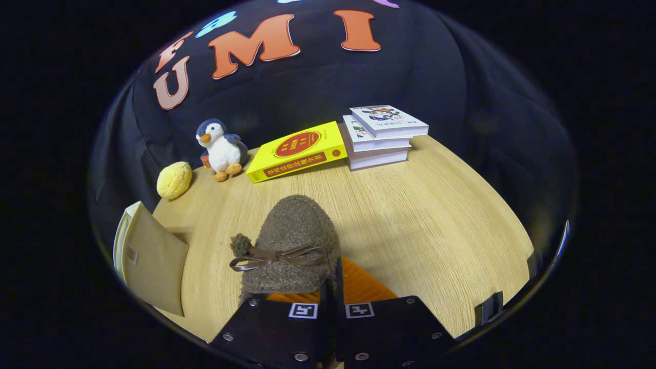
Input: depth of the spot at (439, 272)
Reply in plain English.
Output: The spot at (439, 272) is at a depth of 18 cm.
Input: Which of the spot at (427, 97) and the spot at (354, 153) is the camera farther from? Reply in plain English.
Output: Looking at the spot at (427, 97) and the spot at (354, 153), the one further back is the spot at (427, 97).
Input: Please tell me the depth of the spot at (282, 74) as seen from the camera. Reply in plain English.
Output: The scene depth at the spot at (282, 74) is 45 cm.
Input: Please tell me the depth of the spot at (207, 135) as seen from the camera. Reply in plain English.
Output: Seen from the camera, the spot at (207, 135) lies at a depth of 37 cm.
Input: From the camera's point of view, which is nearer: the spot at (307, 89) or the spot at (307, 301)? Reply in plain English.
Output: Of the spot at (307, 89) and the spot at (307, 301), the camera is closer to the spot at (307, 301).
